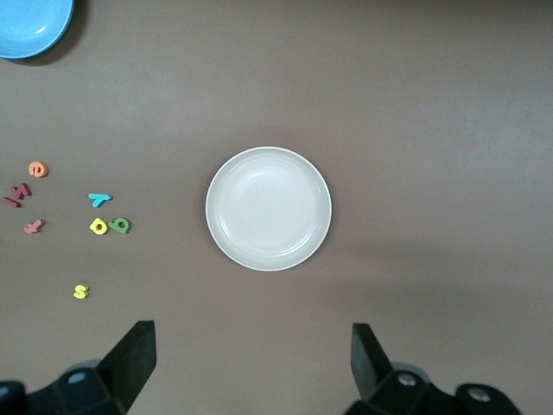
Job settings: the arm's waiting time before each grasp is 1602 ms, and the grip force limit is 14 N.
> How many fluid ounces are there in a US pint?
There are 16 US fluid ounces in a US pint.
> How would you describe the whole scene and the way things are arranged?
The surface is mostly bare, with a round white plate near the middle. Small coloured pieces are scattered on the left, and a blue dish is cut off by the top left corner. The right side is empty apart from the dark gripper part at the bottom.
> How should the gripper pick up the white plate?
Gently, by its rim.
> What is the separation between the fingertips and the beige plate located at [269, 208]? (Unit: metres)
approx 0.387 m
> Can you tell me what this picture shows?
It shows a white plate on a plain grey-brown surface, with small colourful letter-like pieces to the left, part of a blue dish in the top left corner, and two dark gripper parts at the bottom.
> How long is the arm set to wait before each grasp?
The arm is set to wait 1602 ms before each grasp.
